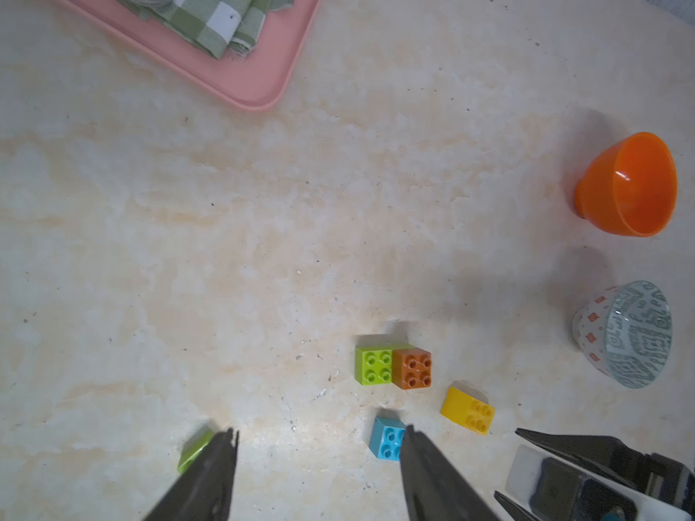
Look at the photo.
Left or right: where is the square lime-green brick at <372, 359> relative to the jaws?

Right.

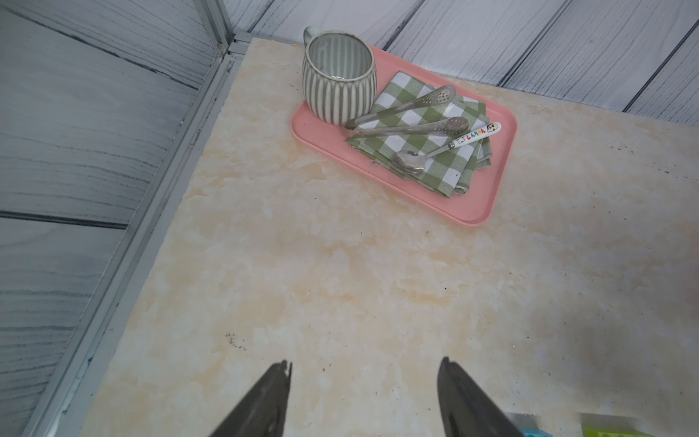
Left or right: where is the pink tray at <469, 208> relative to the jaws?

Right.

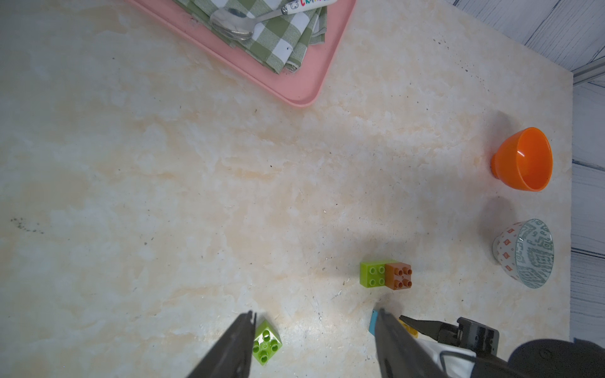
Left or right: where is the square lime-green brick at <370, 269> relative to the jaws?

Right.

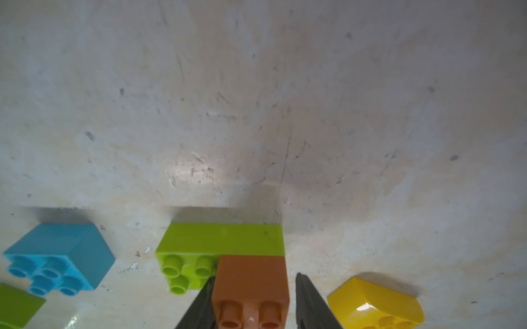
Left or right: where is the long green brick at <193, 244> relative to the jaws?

Left.

